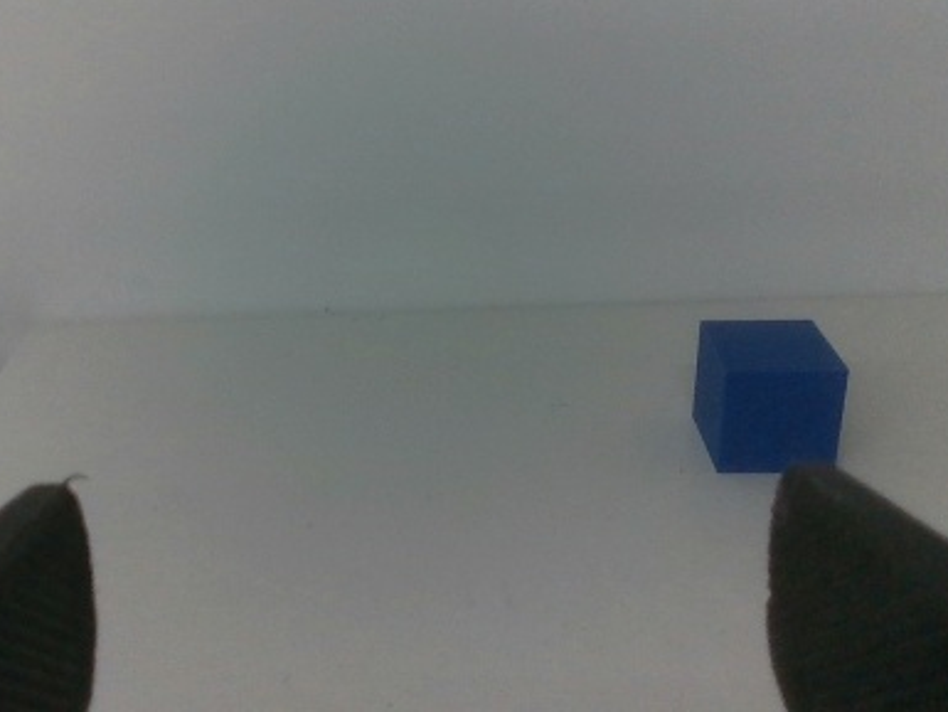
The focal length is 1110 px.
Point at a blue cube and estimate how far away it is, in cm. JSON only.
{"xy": [769, 365], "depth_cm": 46.3}
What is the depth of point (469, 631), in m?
0.400
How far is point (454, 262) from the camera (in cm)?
64.0
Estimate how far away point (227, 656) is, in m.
0.391
